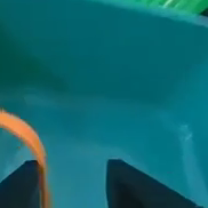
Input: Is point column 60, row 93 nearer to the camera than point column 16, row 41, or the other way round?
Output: Point column 16, row 41
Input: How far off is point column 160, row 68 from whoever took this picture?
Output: 17.8 centimetres
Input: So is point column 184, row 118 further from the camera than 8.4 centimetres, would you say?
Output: Yes
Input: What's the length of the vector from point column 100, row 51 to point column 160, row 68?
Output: 3.2 centimetres
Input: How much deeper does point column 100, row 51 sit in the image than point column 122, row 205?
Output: 7.0 centimetres
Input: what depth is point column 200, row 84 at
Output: 18.5 centimetres
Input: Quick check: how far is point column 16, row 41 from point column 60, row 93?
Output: 3.7 centimetres
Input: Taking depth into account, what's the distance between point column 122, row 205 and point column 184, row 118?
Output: 11.1 centimetres
